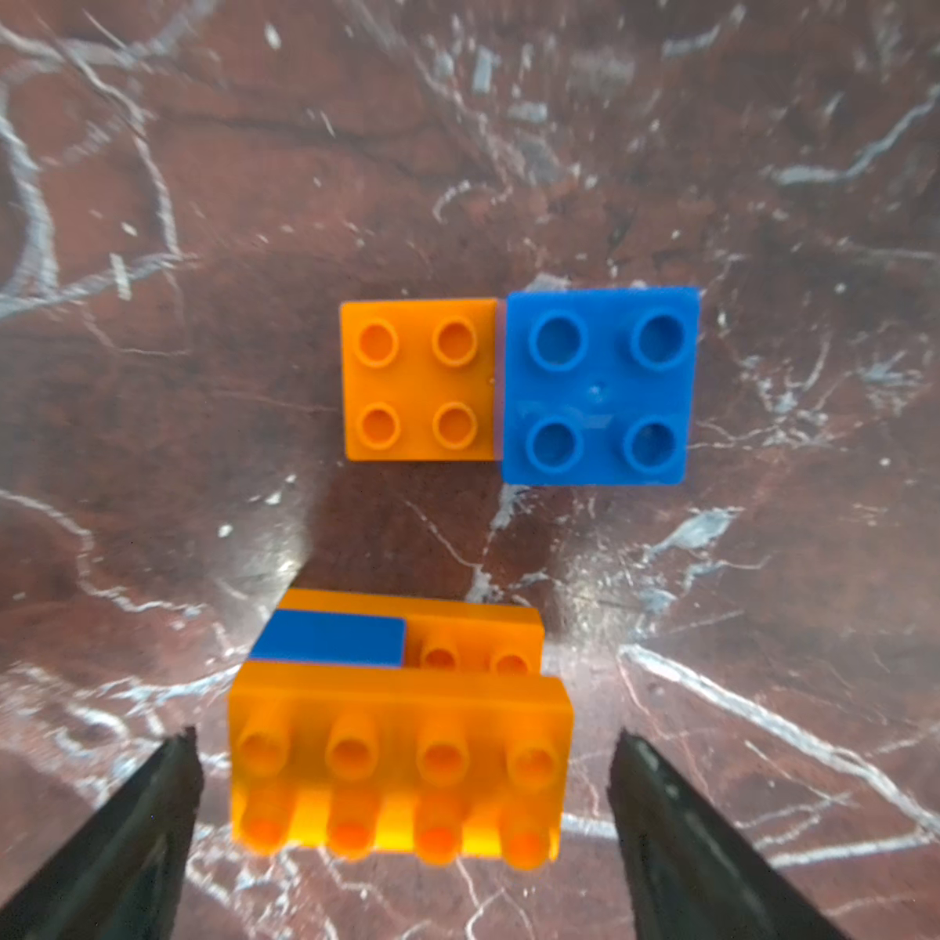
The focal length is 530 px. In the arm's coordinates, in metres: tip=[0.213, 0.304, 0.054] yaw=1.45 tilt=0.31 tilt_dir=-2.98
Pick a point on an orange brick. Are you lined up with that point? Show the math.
Orange brick: pixel (416, 347)
Where the gripper would land: (404, 759)
Offset right in the image: about 0.000 m
Offset up in the image: about 0.069 m
Image right, in the arm's axes = (cos(yaw), sin(yaw)) = (cos(1.45), sin(1.45)) = (0.121, 0.993)
Image up, in the arm's axes = (-sin(yaw), cos(yaw)) = (-0.993, 0.121)
Move = offset right * image right + offset up * image up = 0.000 * (0.121, 0.993) + 0.069 * (-0.993, 0.121) = (-0.069, 0.008) m
Goal = tip + move = (0.213, 0.304) + (-0.069, 0.008) = (0.144, 0.312) m
Length of the move = sqrt((-0.069)^2 + 0.008^2) = 0.069 m
Lined up (within 0.02 m)? 0.069 >= 0.02, so no
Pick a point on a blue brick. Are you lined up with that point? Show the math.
Blue brick: pixel (594, 350)
Where the gripper would land: (404, 759)
Offset right in the image: about 0.031 m
Offset up in the image: about 0.068 m
Image right, in the arm's axes = (cos(yaw), sin(yaw)) = (cos(1.45), sin(1.45)) = (0.121, 0.993)
Image up, in the arm's axes = (-sin(yaw), cos(yaw)) = (-0.993, 0.121)
Move = offset right * image right + offset up * image up = 0.031 * (0.121, 0.993) + 0.068 * (-0.993, 0.121) = (-0.064, 0.039) m
Goal = tip + move = (0.213, 0.304) + (-0.064, 0.039) = (0.149, 0.343) m
Length of the move = sqrt((-0.064)^2 + 0.039^2) = 0.075 m
Lined up (within 0.02 m)? 0.075 >= 0.02, so no
